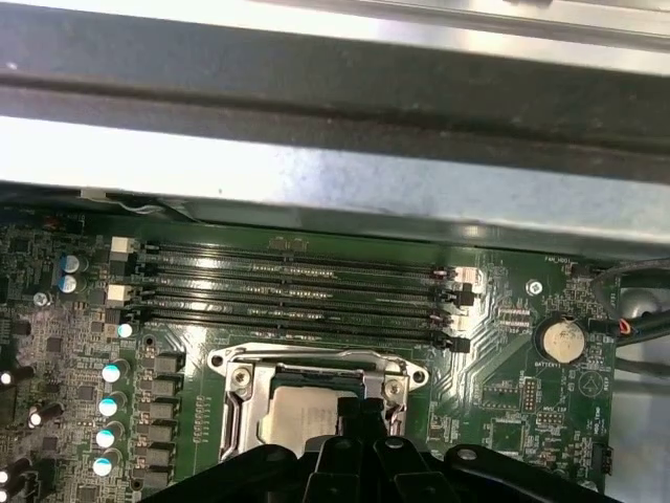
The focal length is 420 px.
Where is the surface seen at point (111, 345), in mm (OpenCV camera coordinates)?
(-101, 41, 189)

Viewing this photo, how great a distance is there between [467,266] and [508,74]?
0.160 m

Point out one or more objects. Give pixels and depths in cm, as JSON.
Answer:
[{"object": "case wall", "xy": [315, 157], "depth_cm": 4.5}, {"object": "cpu cover", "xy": [315, 363], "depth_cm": 19.1}]

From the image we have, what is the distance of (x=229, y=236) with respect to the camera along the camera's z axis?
0.628ft

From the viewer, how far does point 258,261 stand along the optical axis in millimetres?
191

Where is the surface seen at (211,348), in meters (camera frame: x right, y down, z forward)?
(-0.055, 0.042, 0.191)

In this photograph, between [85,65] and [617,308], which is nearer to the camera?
[85,65]

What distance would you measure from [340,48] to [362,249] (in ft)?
0.496

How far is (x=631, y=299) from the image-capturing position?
216mm

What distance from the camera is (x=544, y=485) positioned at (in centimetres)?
9.2

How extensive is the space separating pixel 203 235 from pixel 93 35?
0.152m

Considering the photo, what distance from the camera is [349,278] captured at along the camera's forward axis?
193 millimetres

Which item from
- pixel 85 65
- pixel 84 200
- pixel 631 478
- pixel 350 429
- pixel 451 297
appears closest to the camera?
pixel 85 65

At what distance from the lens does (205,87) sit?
0.144 feet

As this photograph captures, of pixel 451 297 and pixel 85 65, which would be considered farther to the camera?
pixel 451 297

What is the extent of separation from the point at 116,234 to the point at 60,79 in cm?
16.2

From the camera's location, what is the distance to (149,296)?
184 mm

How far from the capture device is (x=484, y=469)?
0.101 m
